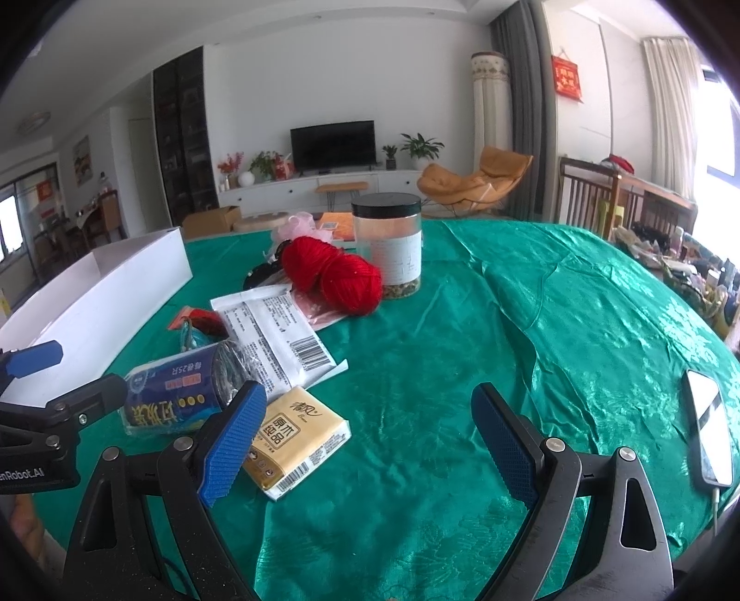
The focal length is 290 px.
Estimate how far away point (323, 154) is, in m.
2.600
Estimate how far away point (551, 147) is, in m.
1.729
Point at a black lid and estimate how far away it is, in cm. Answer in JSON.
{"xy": [386, 205], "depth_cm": 28.6}
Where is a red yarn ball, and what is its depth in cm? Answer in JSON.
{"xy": [350, 285], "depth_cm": 28.1}
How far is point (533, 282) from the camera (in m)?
0.355
